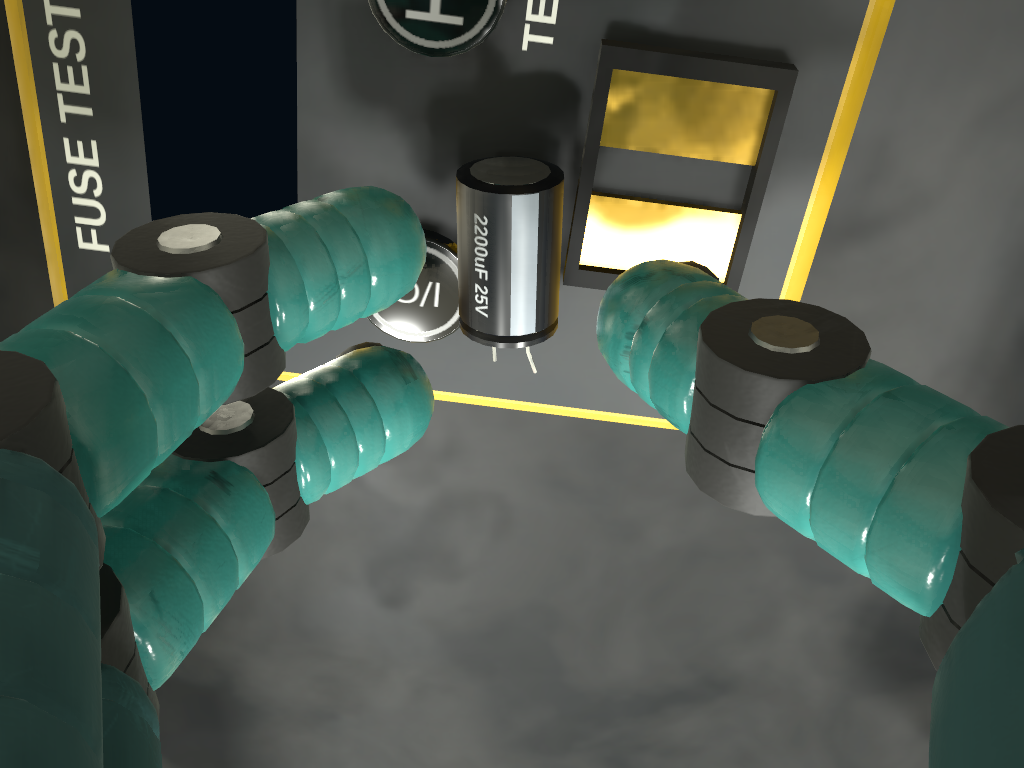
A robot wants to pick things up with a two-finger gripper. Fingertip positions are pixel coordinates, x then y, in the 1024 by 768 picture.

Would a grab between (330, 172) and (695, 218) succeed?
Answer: Yes

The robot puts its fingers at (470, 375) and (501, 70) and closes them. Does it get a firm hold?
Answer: Yes

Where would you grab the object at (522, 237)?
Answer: [[387, 236], [636, 244]]

